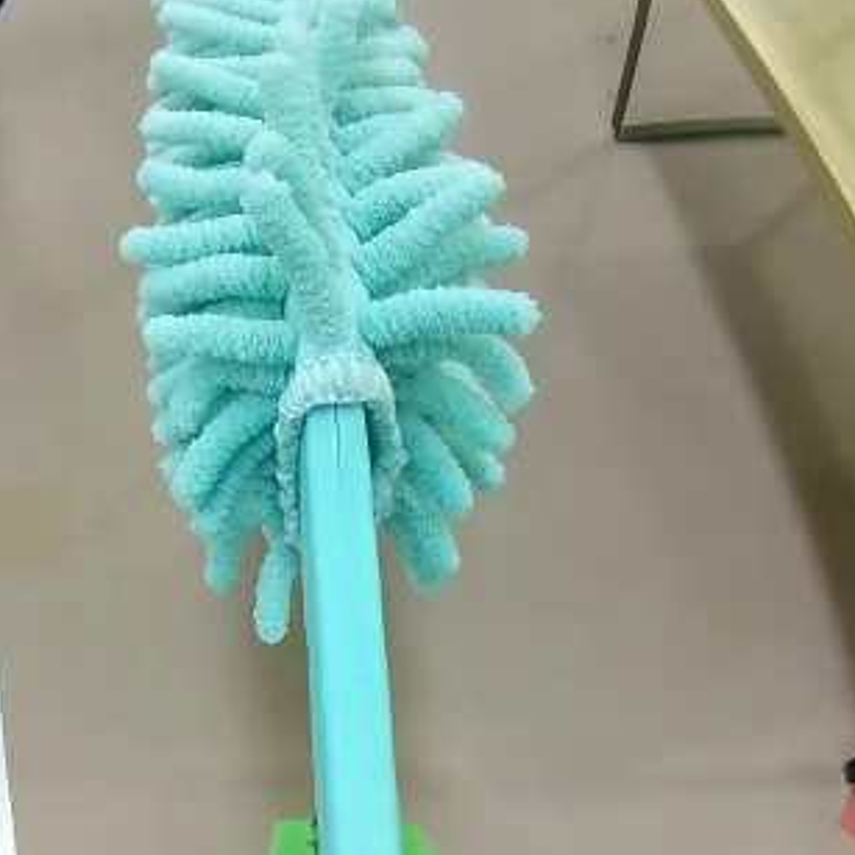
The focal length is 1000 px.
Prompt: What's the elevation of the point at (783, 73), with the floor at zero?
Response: 162 millimetres

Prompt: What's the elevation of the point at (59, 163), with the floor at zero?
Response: 0 millimetres

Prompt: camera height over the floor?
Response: 444 millimetres

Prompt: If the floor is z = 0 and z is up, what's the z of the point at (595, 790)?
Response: 0 millimetres

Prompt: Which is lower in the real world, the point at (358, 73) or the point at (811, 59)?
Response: the point at (811, 59)

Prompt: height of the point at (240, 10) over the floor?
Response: 322 millimetres

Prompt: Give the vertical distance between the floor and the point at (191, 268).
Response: 323 millimetres

